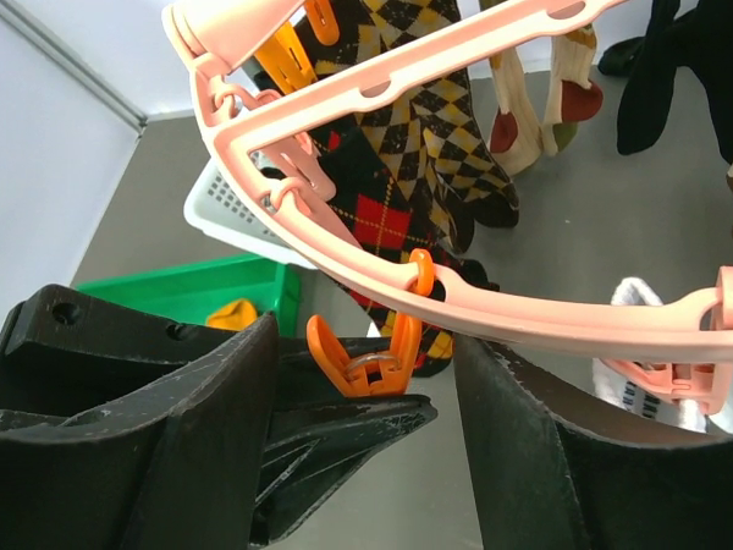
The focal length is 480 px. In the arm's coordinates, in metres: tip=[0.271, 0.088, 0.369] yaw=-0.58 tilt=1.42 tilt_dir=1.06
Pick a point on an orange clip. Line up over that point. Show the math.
Orange clip: at (351, 375)
Spot straight below the gripper: (382, 341)
Gap right in the picture ≈ -0.011 m
Gap up in the picture ≈ -0.011 m
Picture right, in the arm's axes = (cos(yaw), sin(yaw)) = (cos(-0.58), sin(-0.58)) = (0.836, -0.548)
Picture up, in the arm's axes = (-sin(yaw), cos(yaw)) = (0.548, 0.836)
Move = gap right * picture right + gap up * picture up = -0.011 * (0.836, -0.548) + (-0.011) * (0.548, 0.836) = (-0.015, -0.003) m
Goal = tip + move = (0.271, 0.088) + (-0.015, -0.003) = (0.256, 0.085) m
Length of the move = sqrt((-0.015)^2 + (-0.003)^2) = 0.015 m
Lined up before moving (within 0.02 m)? 0.015 < 0.02, so yes
